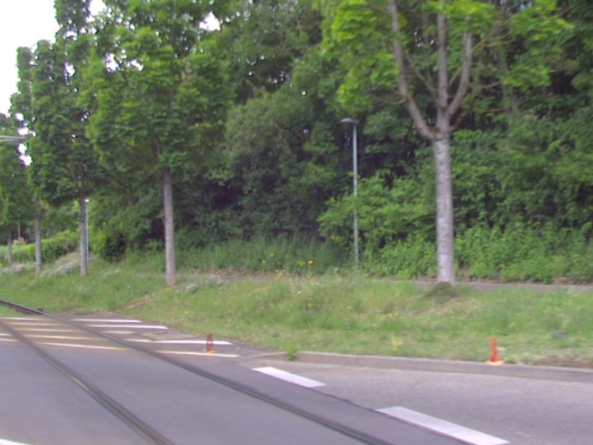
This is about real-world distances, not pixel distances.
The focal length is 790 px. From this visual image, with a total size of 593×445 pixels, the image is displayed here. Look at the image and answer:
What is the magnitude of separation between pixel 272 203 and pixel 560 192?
37.5 feet

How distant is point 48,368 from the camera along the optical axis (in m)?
10.3

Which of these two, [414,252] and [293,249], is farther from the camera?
[293,249]

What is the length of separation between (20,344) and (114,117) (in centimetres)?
817

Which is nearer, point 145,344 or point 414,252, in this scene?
point 145,344

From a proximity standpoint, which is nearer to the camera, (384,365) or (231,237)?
(384,365)

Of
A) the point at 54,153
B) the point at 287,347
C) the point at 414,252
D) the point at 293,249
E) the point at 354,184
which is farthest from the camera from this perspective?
the point at 54,153

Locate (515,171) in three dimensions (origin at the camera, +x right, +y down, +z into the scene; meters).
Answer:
(4.79, -1.09, 17.41)

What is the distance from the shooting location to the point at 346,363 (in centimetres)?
967

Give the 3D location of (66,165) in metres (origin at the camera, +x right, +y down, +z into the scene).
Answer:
(-9.09, -2.16, 31.16)

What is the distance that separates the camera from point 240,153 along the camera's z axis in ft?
87.4

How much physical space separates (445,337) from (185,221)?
2661cm

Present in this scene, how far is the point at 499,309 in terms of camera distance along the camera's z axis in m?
10.3

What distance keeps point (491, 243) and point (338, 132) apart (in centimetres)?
778

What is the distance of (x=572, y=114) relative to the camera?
16607 millimetres

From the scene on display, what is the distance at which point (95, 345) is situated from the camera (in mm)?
12622

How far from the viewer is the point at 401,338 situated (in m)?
9.88

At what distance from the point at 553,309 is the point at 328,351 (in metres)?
2.93

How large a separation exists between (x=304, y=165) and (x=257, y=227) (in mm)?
5993

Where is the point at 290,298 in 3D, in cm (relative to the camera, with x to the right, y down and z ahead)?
(-10, 139, 1471)

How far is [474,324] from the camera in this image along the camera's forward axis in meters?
10.4

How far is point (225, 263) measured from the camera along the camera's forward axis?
28.2 m

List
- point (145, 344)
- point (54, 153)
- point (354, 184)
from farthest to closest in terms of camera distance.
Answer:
point (54, 153) > point (354, 184) > point (145, 344)
